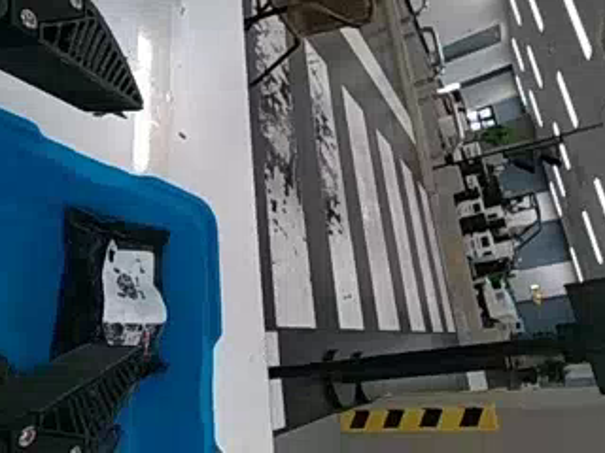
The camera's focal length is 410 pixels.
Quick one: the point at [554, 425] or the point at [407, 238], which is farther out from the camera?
The point at [407, 238].
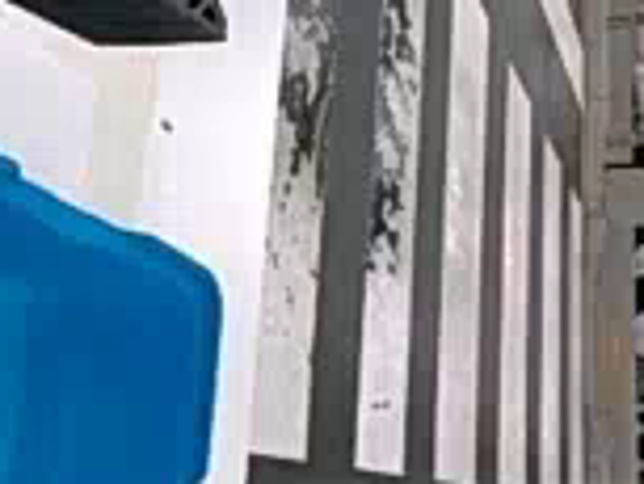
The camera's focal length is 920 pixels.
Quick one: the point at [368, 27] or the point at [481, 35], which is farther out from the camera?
The point at [481, 35].
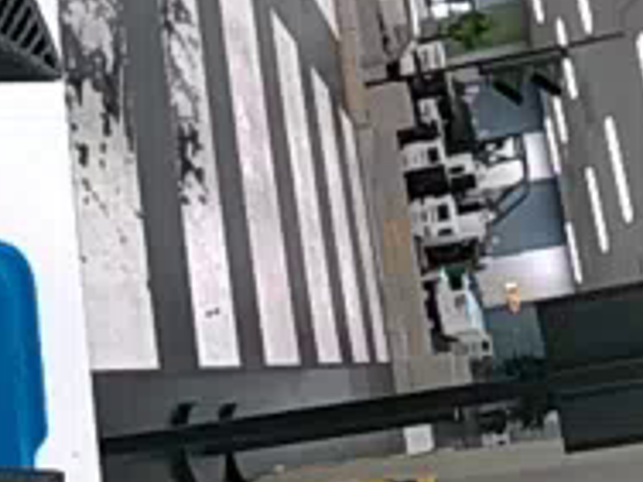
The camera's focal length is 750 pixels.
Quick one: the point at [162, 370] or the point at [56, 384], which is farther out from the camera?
The point at [162, 370].
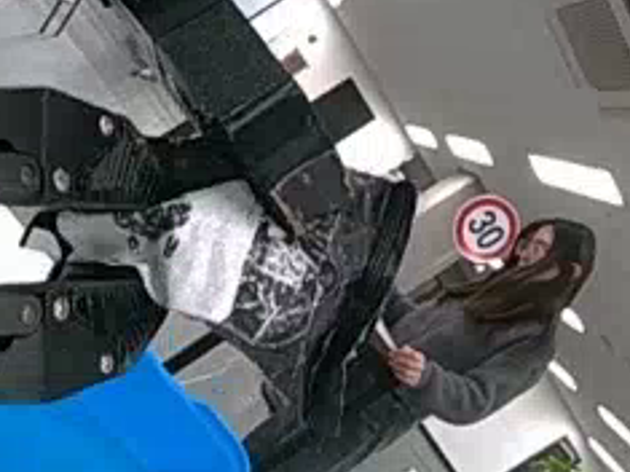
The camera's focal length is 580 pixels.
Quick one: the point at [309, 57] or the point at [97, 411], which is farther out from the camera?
The point at [309, 57].
